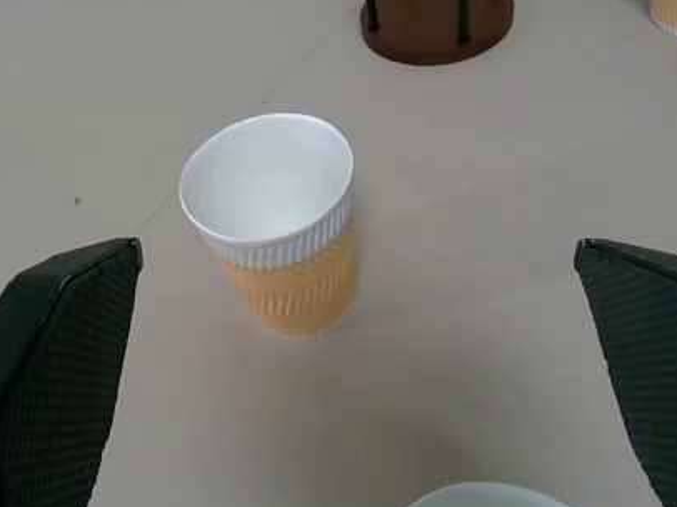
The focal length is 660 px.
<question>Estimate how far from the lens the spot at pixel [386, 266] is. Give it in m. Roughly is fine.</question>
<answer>Around 0.33 metres.</answer>
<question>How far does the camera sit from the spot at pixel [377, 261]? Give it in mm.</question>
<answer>Around 333 millimetres.</answer>
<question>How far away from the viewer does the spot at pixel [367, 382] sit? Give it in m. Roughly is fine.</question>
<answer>Around 0.29 metres.</answer>
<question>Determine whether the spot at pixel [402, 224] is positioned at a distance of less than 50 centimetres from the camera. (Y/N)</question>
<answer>Y.</answer>
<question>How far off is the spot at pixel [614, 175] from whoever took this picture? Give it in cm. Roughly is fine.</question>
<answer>Around 34 centimetres.</answer>
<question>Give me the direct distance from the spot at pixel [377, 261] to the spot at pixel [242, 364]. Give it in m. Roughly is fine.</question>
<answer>Around 0.08 metres.</answer>
